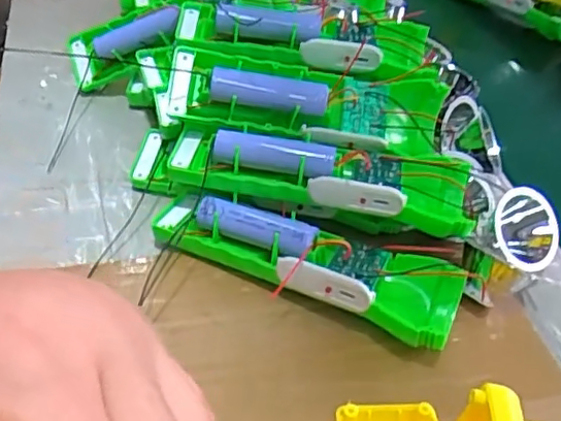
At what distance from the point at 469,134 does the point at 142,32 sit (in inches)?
9.08

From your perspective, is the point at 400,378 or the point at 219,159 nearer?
the point at 400,378

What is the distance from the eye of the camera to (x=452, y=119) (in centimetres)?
40.8

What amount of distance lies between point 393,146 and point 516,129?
33.5 centimetres

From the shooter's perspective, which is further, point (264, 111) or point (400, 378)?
point (264, 111)

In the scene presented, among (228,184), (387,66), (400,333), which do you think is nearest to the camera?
(400,333)

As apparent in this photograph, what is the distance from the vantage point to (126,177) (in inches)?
15.36

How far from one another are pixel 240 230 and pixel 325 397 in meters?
0.096

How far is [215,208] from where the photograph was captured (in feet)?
1.084

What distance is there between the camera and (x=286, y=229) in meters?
0.319

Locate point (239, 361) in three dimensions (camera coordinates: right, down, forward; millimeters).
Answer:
(-19, 72, 295)

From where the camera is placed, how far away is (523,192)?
34.1cm

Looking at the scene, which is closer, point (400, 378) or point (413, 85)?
point (400, 378)

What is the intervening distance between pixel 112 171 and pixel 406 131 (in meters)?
0.185

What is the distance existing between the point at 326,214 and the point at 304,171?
3.4cm

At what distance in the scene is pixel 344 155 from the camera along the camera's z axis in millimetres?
338

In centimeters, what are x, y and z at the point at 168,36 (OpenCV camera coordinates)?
(-7.7, -11.9, 42.4)

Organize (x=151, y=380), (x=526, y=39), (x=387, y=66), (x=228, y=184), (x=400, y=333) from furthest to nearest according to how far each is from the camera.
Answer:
(x=526, y=39) > (x=387, y=66) > (x=228, y=184) > (x=400, y=333) > (x=151, y=380)

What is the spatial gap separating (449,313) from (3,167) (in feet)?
0.913

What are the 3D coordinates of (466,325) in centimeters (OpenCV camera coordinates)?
(9.5, 5.9, 32.5)

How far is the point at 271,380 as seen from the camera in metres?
0.289

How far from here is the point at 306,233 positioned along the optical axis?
1.040 ft

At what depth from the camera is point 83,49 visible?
1.473ft
